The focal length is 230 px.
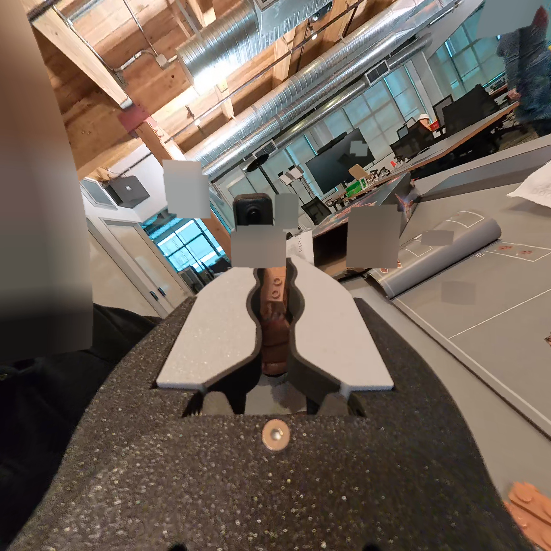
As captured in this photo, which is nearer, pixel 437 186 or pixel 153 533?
pixel 153 533

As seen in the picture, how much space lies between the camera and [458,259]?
0.250 metres

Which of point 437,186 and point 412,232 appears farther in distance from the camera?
point 437,186

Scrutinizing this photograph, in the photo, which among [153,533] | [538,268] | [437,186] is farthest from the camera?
[437,186]

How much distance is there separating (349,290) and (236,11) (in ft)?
9.952

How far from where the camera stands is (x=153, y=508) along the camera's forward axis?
0.040m

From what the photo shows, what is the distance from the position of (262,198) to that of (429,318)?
202mm

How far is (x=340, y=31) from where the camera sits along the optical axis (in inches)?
162.32

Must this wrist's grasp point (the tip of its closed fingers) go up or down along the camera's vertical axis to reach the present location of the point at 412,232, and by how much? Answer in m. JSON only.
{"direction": "up", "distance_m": 0.069}

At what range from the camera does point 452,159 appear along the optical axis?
221.9 centimetres

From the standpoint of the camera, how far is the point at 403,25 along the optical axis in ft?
14.255

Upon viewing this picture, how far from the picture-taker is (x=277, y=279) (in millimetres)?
126

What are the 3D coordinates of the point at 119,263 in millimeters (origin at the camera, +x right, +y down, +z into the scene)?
(-2078, -163, 3086)

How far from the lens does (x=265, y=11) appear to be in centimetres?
207.7

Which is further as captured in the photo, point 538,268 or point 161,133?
point 161,133

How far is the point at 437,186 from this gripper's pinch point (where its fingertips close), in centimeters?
63.2

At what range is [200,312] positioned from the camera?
8.6 cm

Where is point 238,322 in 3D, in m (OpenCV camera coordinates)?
(-0.013, 0.017, 0.083)

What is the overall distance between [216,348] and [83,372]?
280 millimetres

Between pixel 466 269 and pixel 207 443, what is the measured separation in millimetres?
281

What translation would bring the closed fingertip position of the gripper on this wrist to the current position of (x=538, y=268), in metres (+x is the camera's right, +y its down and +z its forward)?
(0.211, 0.004, 0.041)

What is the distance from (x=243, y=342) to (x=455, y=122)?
367.1cm

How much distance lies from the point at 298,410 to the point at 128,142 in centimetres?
400.8

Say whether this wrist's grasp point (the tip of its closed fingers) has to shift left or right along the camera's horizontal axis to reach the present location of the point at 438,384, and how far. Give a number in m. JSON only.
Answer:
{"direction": "right", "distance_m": 0.045}

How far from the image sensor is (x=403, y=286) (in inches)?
10.14

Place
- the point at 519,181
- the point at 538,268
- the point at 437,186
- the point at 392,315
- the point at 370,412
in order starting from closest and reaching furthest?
the point at 370,412 → the point at 538,268 → the point at 392,315 → the point at 519,181 → the point at 437,186

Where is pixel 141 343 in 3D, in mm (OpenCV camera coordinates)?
(-43, 22, 74)
